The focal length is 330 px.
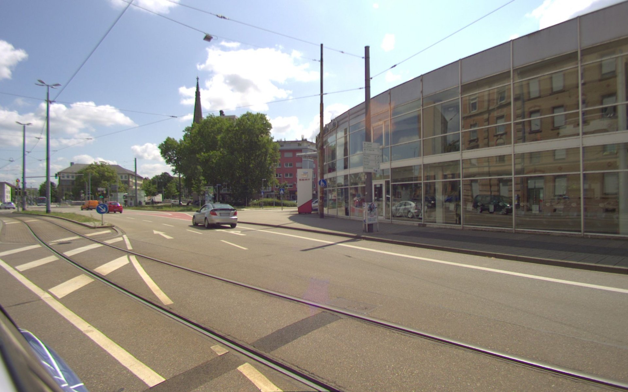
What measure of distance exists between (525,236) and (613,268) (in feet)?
15.6

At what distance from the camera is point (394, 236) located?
1261 centimetres

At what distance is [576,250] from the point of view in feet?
28.2

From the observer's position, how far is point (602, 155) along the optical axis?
11063 mm

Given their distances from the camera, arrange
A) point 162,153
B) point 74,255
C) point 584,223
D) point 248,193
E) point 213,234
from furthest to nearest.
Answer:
point 162,153, point 248,193, point 213,234, point 584,223, point 74,255

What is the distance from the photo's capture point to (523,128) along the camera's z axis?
517 inches

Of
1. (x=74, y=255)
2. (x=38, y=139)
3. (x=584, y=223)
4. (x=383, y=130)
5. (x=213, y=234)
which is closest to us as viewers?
(x=74, y=255)

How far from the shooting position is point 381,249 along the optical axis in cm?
988

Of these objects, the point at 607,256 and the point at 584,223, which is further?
the point at 584,223

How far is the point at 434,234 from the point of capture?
12.9 metres

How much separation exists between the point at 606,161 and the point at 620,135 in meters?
1.44

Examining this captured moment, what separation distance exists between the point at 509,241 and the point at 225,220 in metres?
13.0

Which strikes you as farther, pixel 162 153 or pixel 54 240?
pixel 162 153

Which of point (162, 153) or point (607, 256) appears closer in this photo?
point (607, 256)

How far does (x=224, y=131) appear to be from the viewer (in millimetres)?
70720

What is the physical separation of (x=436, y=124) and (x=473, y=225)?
5.30 m

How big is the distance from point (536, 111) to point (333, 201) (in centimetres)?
1619

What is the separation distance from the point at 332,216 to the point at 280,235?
10.5m

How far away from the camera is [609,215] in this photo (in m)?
10.8

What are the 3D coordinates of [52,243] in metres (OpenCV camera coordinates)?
(-8.88, 1.65, 11.29)

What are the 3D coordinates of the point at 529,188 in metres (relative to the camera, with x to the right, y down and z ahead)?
(19.82, -0.51, 29.36)

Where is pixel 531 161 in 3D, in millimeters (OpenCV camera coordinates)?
(8733, -1276, 12813)

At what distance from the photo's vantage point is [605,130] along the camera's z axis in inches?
398
